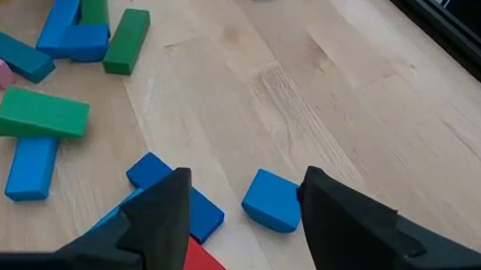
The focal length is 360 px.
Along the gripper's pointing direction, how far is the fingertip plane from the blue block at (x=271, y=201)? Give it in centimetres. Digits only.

10.5

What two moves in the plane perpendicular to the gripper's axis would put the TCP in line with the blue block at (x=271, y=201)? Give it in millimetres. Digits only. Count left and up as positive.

[-26, -76]

